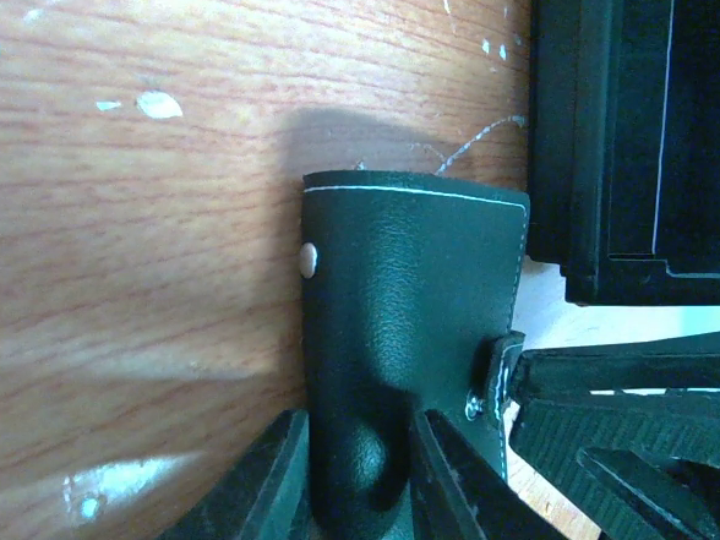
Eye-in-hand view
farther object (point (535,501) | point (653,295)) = Point (535,501)
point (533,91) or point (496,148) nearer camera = Point (496,148)
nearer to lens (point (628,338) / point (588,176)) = Point (588,176)
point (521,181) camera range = 15 centimetres
